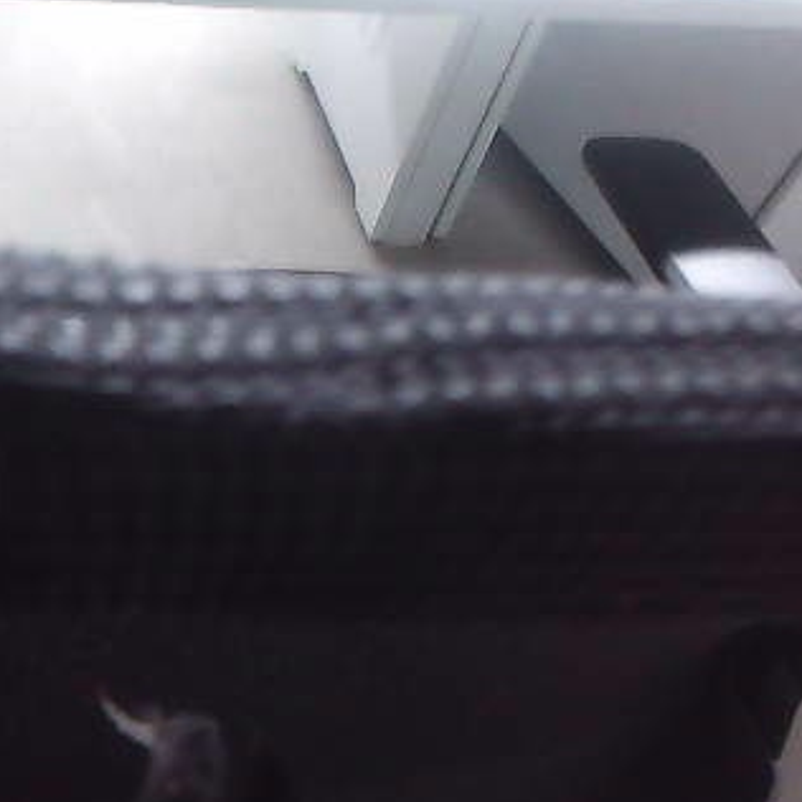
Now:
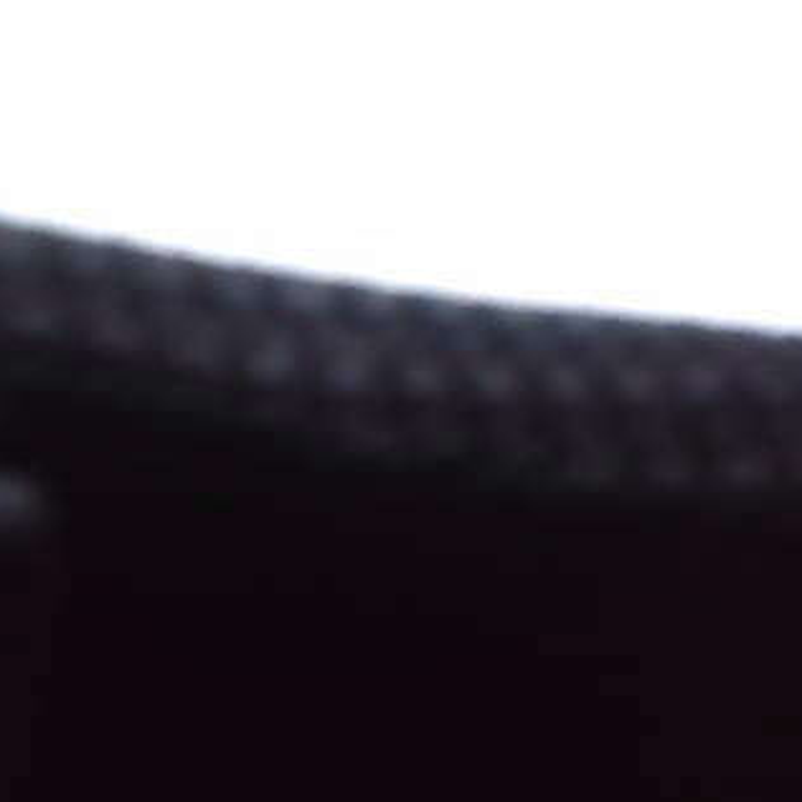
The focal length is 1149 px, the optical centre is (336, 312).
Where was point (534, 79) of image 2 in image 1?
out of view
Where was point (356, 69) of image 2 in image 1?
out of view
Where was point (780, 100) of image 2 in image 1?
out of view
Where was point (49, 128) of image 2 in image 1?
out of view
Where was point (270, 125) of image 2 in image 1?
out of view
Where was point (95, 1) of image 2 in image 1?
out of view
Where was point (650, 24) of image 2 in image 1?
out of view
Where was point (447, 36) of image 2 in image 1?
out of view
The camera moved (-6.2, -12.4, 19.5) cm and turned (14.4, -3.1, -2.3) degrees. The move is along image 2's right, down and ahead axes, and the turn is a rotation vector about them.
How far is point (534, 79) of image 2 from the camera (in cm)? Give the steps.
In image 1: out of view, so can't triangulate
Depth by eye: about 73.8 cm
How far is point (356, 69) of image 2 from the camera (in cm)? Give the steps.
In image 1: out of view, so can't triangulate
Depth by eye: about 68.0 cm
